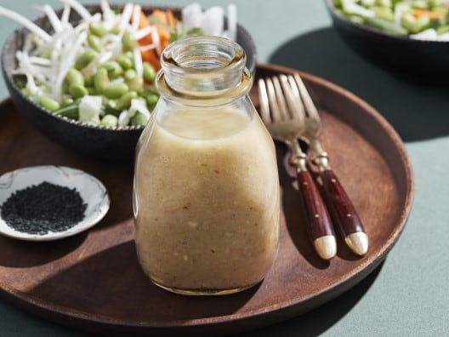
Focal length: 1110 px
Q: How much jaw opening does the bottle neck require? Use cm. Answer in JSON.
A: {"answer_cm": 4.6}
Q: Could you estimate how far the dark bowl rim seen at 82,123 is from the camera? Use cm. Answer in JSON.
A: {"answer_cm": 70.9}
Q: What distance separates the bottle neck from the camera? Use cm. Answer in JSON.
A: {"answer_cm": 58.9}
